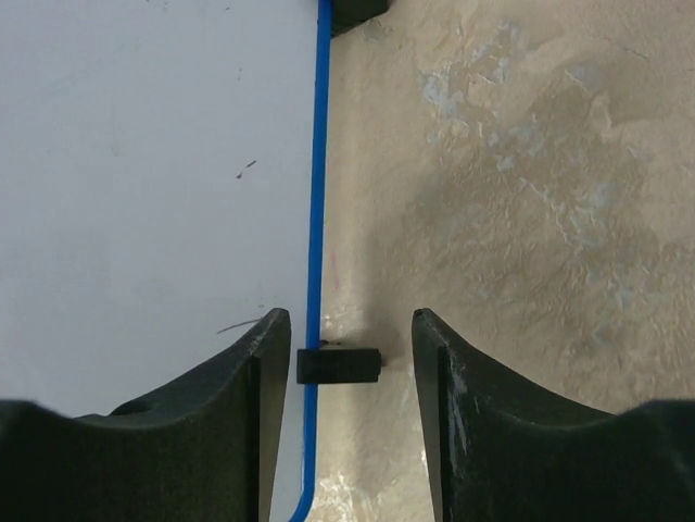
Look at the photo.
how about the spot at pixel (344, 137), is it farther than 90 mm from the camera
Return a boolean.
true
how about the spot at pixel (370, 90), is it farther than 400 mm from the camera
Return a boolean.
false
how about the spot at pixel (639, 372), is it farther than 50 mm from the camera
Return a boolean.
true
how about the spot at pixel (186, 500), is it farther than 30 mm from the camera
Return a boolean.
true
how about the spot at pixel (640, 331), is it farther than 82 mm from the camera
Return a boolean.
true
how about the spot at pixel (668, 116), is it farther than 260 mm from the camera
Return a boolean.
false
